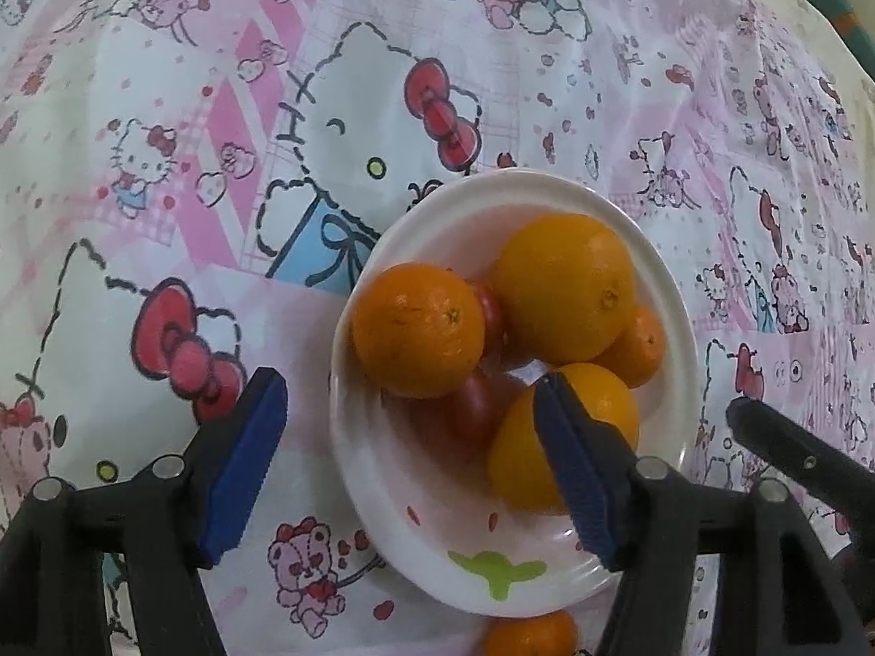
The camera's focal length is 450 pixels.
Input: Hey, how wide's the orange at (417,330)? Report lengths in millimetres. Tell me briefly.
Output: For the orange at (417,330), the width is 44 mm.
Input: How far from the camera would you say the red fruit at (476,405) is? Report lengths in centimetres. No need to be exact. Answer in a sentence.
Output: From the lens, the red fruit at (476,405) is about 16 cm away.
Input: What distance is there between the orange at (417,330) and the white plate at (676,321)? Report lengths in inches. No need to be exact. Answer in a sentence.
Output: The white plate at (676,321) lies at a distance from the orange at (417,330) of about 7 in.
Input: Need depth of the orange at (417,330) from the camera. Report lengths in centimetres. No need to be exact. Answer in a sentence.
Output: The camera is separated from the orange at (417,330) by 13 cm.
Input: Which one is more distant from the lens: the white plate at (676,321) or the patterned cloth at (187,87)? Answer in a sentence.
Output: Between the white plate at (676,321) and the patterned cloth at (187,87), the object deeper in the scene is the white plate.
